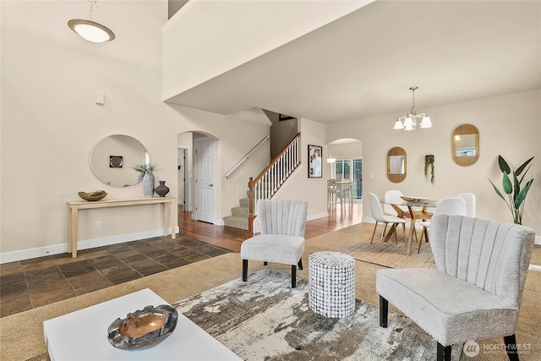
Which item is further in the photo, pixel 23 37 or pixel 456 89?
pixel 456 89

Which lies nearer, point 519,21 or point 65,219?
point 519,21

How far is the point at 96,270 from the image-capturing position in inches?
125

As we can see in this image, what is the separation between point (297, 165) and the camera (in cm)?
657

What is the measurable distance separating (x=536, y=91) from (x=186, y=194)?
8.66m

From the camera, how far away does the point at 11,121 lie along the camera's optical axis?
344cm

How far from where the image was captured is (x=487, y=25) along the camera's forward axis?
2455 millimetres

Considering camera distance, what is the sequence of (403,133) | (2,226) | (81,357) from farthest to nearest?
(403,133)
(2,226)
(81,357)

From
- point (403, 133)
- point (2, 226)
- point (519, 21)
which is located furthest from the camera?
point (403, 133)

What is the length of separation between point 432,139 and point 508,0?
146 inches

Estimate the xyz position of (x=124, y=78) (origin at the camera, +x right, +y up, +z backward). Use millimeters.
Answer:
(-2555, 1792, -4434)

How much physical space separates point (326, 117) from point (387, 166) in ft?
6.30

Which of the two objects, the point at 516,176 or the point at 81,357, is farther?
the point at 516,176

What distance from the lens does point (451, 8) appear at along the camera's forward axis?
7.25 ft

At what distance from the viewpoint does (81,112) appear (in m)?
4.00

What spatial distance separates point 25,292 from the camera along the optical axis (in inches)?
102

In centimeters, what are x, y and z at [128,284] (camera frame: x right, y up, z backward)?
(-155, -113, -276)

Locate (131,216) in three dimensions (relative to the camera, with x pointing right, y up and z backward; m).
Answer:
(-2.54, -0.65, -4.62)

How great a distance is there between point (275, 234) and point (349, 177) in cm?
957

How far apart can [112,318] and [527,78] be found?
19.2ft

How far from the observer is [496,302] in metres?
1.45

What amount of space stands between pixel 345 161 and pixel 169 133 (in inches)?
351

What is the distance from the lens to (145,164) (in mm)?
4715
